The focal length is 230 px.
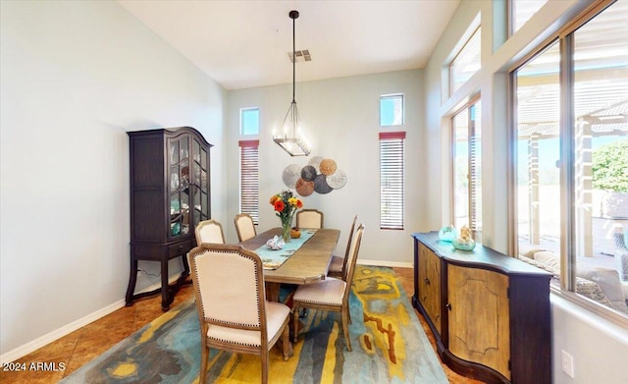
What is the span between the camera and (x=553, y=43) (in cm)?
154

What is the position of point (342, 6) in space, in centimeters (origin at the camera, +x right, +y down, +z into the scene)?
(33, -209, 262)

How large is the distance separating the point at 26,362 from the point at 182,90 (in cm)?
344

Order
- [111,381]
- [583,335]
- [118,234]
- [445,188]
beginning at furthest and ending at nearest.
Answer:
[445,188], [118,234], [111,381], [583,335]

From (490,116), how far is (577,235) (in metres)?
1.13

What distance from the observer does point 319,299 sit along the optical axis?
77.6 inches

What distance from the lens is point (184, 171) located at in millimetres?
3109

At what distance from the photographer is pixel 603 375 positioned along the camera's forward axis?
1.14 metres

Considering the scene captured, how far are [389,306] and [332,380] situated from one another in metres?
1.26

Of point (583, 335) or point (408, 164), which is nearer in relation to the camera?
point (583, 335)

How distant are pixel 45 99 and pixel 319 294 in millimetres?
2982

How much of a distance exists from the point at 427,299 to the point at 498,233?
918 millimetres

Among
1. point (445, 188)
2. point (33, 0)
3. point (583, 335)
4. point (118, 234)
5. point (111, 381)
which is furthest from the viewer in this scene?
point (445, 188)

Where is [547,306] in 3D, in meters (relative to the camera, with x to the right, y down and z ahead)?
(1.43, 0.71, 1.43)

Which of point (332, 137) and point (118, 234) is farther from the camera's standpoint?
point (332, 137)

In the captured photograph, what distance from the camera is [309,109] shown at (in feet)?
14.3

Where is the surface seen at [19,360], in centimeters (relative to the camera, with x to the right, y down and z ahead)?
(-235, 134, 185)

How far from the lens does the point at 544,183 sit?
1.66m

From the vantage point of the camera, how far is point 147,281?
3.05 m

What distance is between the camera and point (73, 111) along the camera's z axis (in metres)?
2.27

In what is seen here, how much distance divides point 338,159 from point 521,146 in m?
2.68

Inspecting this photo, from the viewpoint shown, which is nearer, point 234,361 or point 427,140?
point 234,361

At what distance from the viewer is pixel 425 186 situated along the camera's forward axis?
395cm
